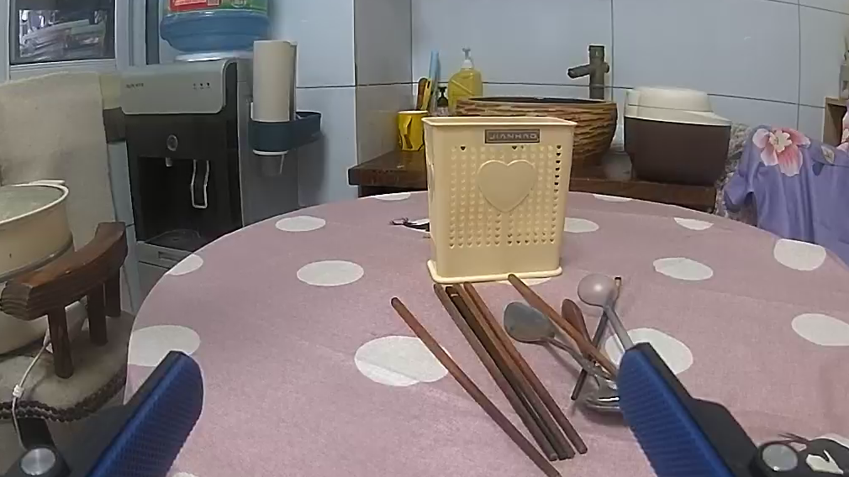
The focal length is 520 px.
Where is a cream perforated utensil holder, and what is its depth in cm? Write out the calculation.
Location: (498, 175)
Opposite edges: (429, 199), (566, 199)
Apparent size = 566 - 429 = 137 px
Physical size ~ 13.6 cm
Distance from the camera = focal length * physical size / apparent size = 520 * 13.6 / 137 = 51.6 cm
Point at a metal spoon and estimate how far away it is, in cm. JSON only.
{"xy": [597, 290], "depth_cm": 41.8}
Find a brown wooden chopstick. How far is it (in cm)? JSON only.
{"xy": [424, 335], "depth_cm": 39.5}
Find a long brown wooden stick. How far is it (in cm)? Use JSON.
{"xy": [522, 369], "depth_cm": 34.0}
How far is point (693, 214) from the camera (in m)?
0.719
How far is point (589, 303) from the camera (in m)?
0.417
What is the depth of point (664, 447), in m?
0.082
